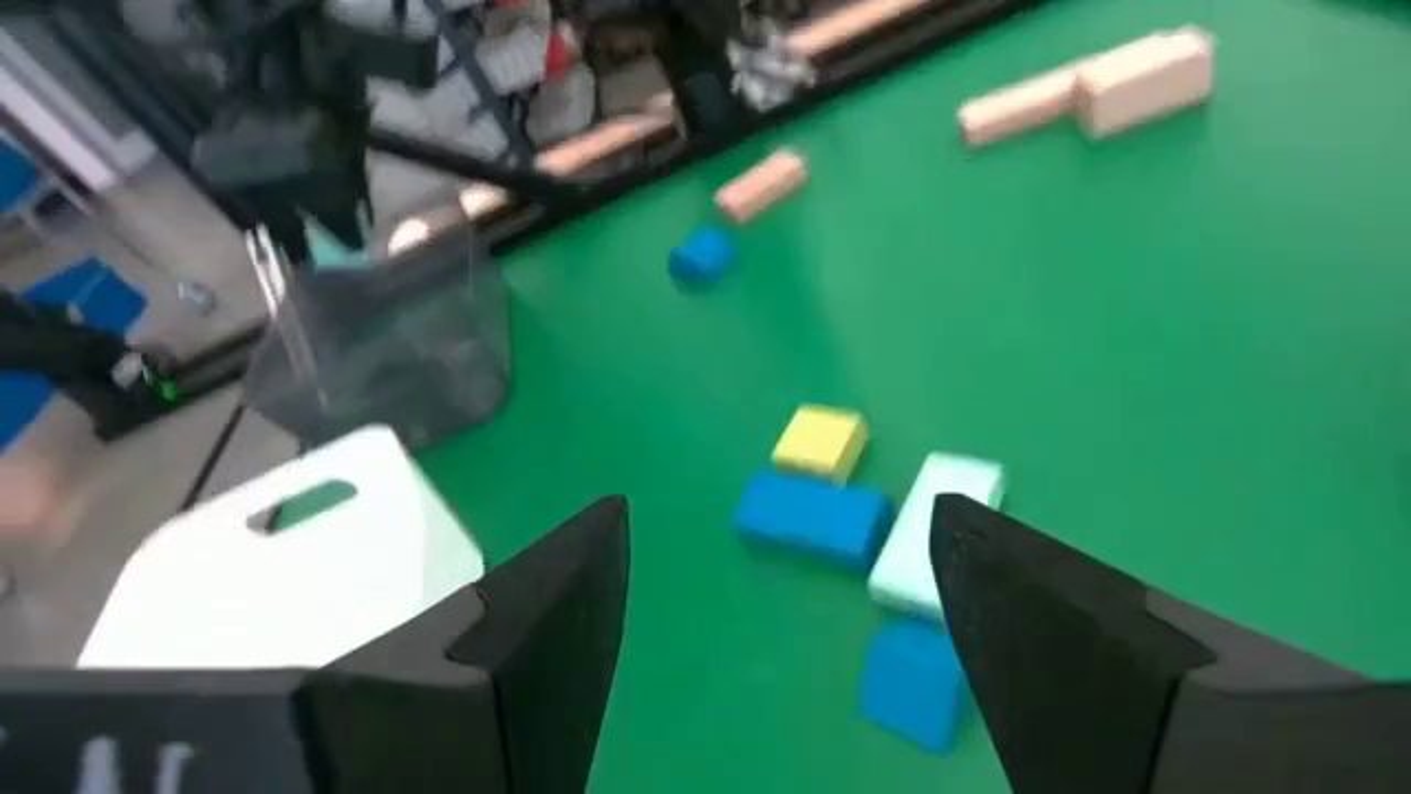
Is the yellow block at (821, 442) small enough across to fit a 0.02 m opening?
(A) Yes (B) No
B
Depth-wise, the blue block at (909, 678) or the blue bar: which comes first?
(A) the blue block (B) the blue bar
A
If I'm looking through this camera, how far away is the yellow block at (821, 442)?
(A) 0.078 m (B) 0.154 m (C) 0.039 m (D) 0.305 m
D
